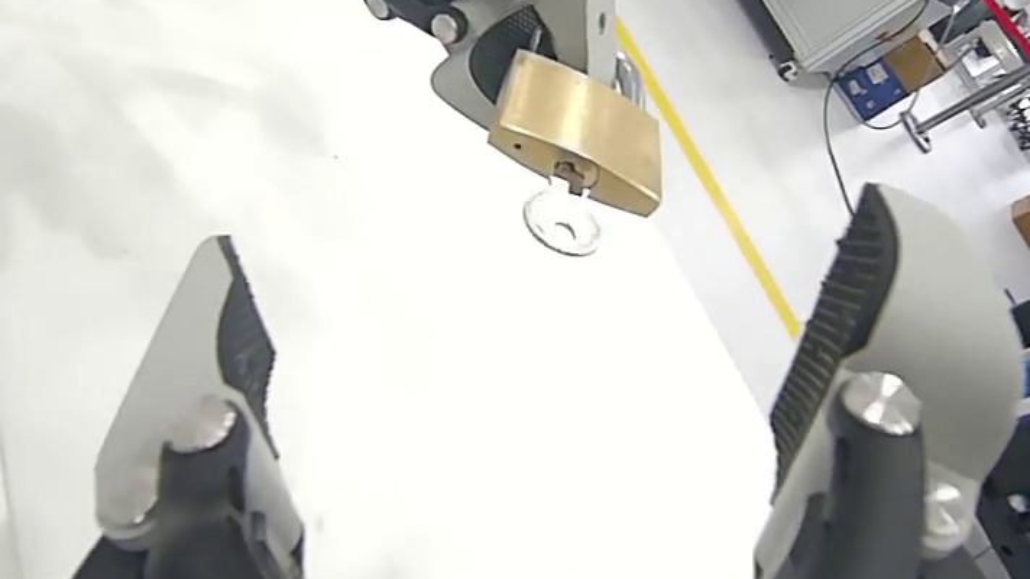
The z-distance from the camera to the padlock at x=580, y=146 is 7in.
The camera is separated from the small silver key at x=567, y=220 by 19in.
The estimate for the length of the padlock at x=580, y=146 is 2in.
